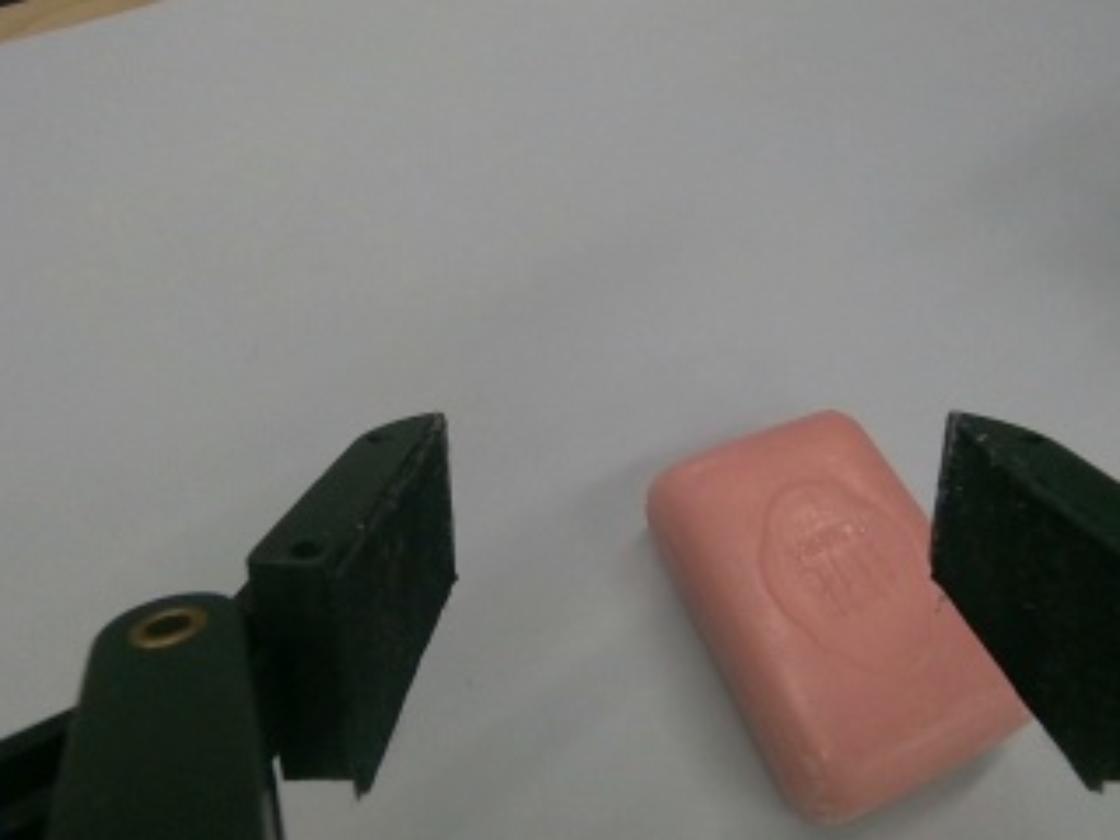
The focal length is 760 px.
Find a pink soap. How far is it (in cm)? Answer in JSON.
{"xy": [873, 691], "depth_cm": 13.9}
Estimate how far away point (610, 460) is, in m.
0.197
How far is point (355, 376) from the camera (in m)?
0.208
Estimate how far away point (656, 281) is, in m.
0.233
